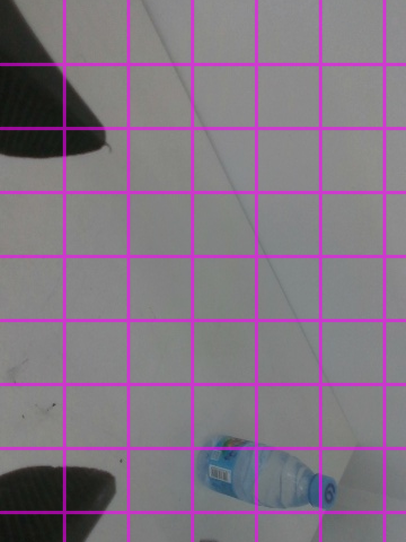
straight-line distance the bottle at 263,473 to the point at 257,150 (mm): 373
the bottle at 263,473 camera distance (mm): 528
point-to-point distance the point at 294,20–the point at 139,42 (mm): 184
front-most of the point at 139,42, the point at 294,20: point at 294,20
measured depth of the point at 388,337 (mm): 680
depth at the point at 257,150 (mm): 631
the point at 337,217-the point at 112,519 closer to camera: point at 112,519
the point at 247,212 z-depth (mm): 699
